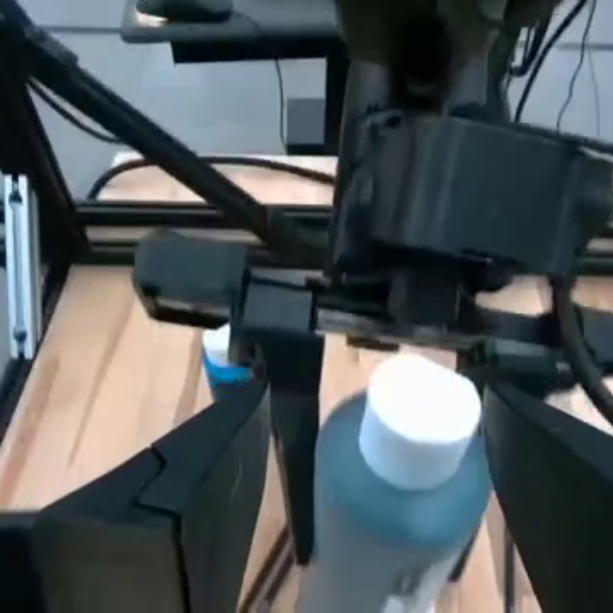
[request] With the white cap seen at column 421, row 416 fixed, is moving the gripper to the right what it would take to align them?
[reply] Yes.
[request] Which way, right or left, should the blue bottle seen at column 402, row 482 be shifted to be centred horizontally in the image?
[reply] left
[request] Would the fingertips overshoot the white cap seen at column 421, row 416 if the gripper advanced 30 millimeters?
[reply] Yes.
